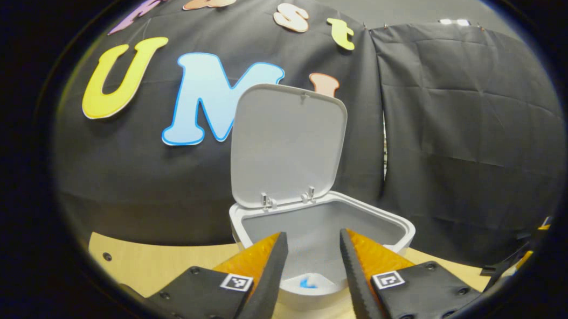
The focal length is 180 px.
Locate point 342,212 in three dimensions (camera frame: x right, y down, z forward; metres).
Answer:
(0.105, 0.111, 0.290)

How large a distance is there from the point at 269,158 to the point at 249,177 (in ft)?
0.147

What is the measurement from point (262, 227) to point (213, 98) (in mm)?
434

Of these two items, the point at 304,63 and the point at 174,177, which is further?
the point at 304,63

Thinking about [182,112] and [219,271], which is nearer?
[219,271]

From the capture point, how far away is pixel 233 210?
24.9 centimetres

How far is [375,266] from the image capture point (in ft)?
0.236

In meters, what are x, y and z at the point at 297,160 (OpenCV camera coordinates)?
(0.022, 0.002, 0.284)

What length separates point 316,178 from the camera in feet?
1.019

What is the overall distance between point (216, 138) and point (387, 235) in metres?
0.488

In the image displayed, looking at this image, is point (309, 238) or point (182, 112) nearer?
point (309, 238)

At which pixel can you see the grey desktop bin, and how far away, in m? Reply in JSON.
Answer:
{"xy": [393, 227], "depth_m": 0.199}

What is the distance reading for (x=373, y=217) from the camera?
231 mm

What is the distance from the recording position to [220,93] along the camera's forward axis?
474 mm

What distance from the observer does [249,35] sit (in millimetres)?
482

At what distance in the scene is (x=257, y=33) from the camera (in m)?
0.493

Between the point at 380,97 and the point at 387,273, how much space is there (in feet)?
3.183

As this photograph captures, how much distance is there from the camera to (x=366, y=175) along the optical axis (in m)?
0.755
